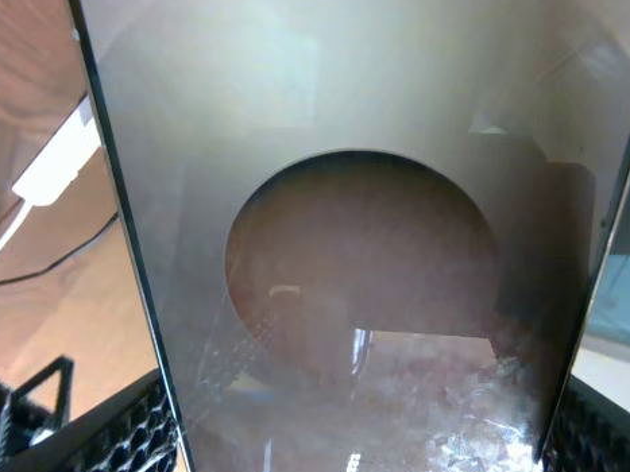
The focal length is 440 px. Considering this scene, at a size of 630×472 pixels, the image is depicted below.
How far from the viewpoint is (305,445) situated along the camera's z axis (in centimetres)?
9.2

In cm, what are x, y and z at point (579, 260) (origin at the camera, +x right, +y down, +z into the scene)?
(4.4, 0.4, 6.9)

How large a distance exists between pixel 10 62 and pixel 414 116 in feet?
1.537

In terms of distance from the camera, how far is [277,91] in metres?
0.065

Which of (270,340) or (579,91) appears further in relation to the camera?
(270,340)

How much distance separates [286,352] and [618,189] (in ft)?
0.208

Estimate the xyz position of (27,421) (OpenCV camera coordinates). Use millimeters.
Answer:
(-275, 179, 451)

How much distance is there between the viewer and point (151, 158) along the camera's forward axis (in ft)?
0.235

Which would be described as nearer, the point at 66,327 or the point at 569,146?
the point at 569,146

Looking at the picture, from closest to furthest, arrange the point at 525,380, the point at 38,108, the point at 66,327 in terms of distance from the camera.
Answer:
the point at 525,380 → the point at 38,108 → the point at 66,327

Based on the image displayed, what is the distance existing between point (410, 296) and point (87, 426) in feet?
0.185

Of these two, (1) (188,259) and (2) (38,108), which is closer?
(1) (188,259)

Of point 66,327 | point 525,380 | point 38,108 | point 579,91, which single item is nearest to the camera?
point 579,91

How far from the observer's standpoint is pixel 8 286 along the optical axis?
27.12 inches

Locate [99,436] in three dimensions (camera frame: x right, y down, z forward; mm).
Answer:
(-34, 32, 74)

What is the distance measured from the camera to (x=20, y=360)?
92.3 cm

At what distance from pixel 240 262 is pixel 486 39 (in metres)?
0.052

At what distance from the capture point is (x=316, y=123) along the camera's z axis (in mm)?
66

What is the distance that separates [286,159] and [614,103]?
4.9cm

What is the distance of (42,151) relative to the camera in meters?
0.538

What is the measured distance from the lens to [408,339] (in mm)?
79

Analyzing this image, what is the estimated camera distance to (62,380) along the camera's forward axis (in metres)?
0.484

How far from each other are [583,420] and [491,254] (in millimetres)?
37
